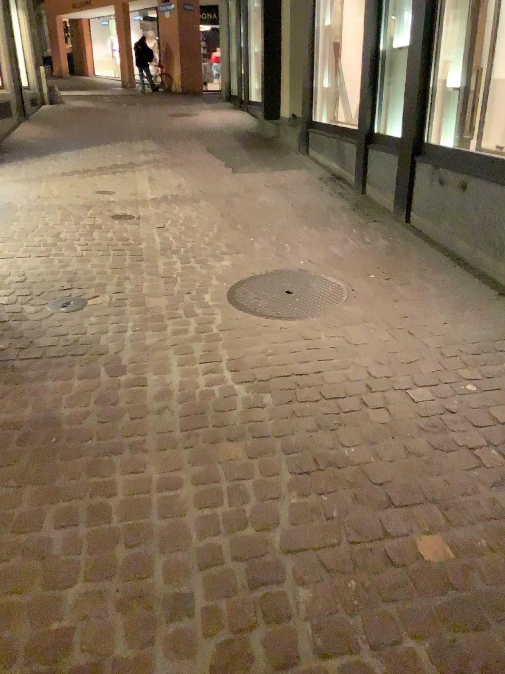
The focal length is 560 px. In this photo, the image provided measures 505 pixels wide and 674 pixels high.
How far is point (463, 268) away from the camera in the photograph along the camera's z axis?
11.6 feet

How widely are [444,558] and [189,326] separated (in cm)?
174

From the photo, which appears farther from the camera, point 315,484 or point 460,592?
point 315,484

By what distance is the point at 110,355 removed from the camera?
104 inches

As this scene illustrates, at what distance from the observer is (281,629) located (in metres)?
1.39

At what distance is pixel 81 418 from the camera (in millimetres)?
2186

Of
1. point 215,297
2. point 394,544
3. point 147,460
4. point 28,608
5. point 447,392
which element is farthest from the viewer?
point 215,297

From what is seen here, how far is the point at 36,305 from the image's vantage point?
312 cm

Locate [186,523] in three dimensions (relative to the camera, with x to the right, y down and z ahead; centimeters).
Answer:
(-20, 59, 171)

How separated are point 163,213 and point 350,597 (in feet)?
12.6

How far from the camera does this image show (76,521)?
5.59 ft

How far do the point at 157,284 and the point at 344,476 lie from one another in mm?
1947

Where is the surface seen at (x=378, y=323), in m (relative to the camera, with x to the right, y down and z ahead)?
(0.66, -0.03, 2.88)

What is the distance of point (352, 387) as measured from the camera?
2.36 m

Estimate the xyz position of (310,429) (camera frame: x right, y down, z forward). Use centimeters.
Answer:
(22, 37, 211)

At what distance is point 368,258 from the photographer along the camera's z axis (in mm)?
3742

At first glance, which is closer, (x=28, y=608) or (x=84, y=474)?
(x=28, y=608)

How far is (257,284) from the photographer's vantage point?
3.40 meters

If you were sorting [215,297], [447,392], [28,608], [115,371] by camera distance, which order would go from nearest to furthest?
1. [28,608]
2. [447,392]
3. [115,371]
4. [215,297]

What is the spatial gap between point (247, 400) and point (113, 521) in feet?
2.52

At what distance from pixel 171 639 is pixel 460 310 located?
227 centimetres

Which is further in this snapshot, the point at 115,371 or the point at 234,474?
the point at 115,371

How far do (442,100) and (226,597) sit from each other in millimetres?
3796
